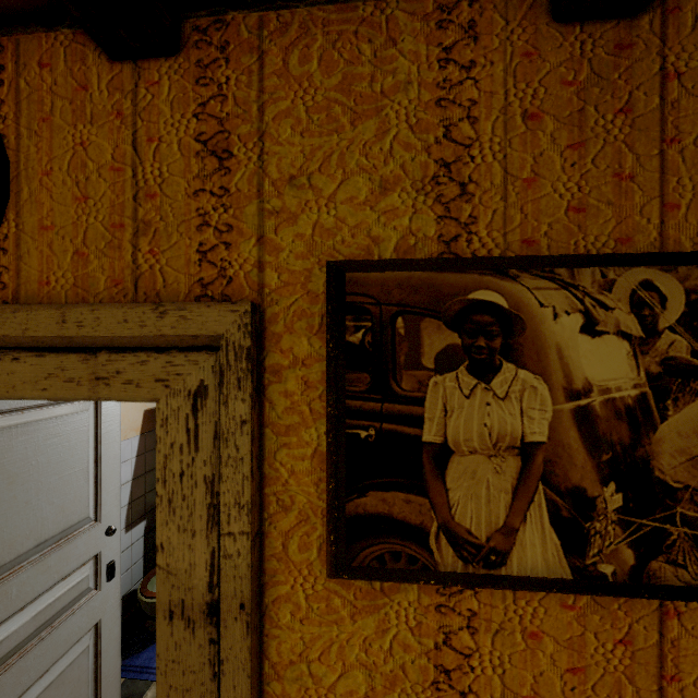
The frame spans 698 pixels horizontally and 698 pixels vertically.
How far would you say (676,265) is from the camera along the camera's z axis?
602 mm

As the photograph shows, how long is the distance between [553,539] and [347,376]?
47 centimetres

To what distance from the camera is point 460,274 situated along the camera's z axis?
639 millimetres

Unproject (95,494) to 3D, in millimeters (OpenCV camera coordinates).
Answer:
(-1362, 782, 1874)

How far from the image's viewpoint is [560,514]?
0.62 metres

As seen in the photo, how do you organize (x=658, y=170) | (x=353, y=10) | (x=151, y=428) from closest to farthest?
(x=658, y=170) → (x=353, y=10) → (x=151, y=428)

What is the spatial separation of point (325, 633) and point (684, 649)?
632 millimetres

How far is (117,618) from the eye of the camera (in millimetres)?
2002

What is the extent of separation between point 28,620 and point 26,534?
371 millimetres

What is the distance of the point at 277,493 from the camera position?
0.68m

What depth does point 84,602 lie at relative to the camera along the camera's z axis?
5.88 ft

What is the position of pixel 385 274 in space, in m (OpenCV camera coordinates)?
(0.07, -0.14, 0.65)

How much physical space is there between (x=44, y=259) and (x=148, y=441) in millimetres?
2963

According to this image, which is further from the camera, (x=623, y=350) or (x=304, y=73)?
(x=304, y=73)

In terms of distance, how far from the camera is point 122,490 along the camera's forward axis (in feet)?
9.51

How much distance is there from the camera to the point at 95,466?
1.87m

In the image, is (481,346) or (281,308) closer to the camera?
(481,346)

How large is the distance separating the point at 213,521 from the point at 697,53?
1217 millimetres

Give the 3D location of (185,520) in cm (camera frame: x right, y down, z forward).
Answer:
(-32, 34, 69)

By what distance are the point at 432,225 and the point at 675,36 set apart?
52cm

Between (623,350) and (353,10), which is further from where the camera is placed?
(353,10)

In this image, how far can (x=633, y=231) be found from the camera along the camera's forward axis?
0.62m

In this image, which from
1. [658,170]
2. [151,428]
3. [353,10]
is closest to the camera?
[658,170]
